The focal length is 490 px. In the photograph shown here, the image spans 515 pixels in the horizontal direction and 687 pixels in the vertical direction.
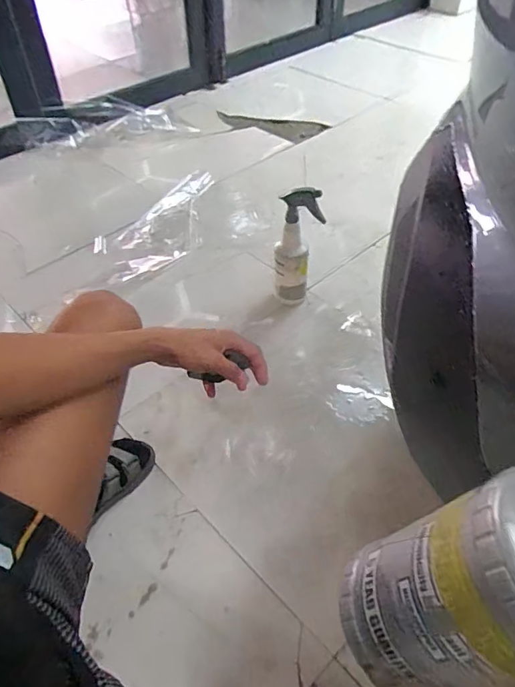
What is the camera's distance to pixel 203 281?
1.561 meters

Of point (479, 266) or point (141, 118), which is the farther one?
point (141, 118)

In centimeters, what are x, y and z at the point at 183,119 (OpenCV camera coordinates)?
(-32.9, -100.2, 221.3)

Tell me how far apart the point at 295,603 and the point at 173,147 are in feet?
6.532

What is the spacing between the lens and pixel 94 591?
2.710 feet

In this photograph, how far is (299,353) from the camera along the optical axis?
47.78 inches

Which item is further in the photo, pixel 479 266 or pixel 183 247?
pixel 183 247

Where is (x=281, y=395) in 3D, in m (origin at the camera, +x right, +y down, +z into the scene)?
(0.055, 0.119, 1.121)

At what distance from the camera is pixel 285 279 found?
4.203ft

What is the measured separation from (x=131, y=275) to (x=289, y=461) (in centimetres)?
77.1

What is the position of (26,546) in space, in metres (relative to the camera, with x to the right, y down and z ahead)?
(-0.225, 0.197, 0.475)

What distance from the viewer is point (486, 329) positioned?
0.694 m

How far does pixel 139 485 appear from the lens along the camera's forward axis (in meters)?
0.956

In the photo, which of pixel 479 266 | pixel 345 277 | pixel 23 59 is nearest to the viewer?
pixel 479 266

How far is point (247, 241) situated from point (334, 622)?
3.578ft

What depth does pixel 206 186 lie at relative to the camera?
70.87 inches

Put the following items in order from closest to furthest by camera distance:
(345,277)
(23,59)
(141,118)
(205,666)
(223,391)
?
1. (205,666)
2. (223,391)
3. (345,277)
4. (23,59)
5. (141,118)

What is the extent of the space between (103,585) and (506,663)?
764mm

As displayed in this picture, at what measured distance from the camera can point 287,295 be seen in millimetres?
1316

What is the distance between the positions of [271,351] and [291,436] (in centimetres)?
23.0

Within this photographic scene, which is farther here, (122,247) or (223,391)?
(122,247)

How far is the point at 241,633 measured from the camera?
0.783m

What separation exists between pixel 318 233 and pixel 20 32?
3.729ft
